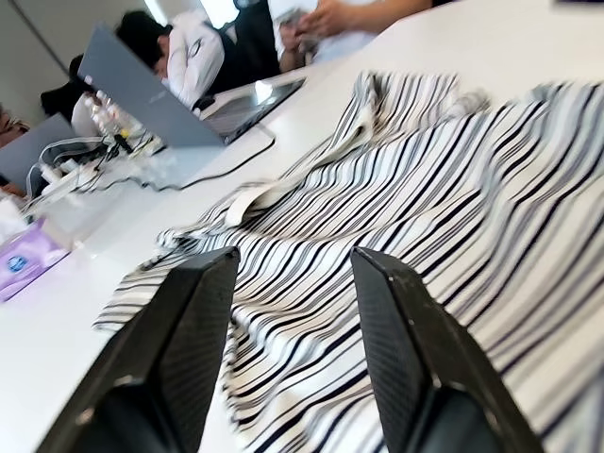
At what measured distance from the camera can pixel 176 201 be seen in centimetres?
51.4

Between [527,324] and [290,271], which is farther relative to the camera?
[290,271]

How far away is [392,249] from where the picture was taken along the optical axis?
20.3 centimetres

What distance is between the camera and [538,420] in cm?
10.9

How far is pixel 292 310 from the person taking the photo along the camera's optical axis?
0.663ft

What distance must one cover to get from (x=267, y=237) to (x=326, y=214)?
6.2 cm

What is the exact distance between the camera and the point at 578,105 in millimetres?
190

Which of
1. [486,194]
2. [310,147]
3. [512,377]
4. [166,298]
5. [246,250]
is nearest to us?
[166,298]

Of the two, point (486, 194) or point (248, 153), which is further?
point (248, 153)

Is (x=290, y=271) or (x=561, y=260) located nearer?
(x=561, y=260)

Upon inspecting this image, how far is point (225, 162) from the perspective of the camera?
54.5cm

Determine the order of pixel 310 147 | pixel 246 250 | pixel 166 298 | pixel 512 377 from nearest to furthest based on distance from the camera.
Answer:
1. pixel 166 298
2. pixel 512 377
3. pixel 246 250
4. pixel 310 147

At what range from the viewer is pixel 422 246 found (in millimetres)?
194

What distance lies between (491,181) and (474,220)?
3.7 centimetres

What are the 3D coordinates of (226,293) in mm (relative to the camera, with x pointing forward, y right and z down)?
(88, -24, 16)

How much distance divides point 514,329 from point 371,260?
0.10m

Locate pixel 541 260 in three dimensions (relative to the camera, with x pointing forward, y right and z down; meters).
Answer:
(0.150, 0.125, 0.010)

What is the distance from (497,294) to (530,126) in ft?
0.47

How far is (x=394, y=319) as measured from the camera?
0.06 m

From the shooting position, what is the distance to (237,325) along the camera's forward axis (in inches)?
8.31

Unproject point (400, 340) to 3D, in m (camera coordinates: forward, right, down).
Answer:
(0.061, 0.021, 0.021)

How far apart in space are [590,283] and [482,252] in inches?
1.89

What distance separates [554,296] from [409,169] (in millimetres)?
156
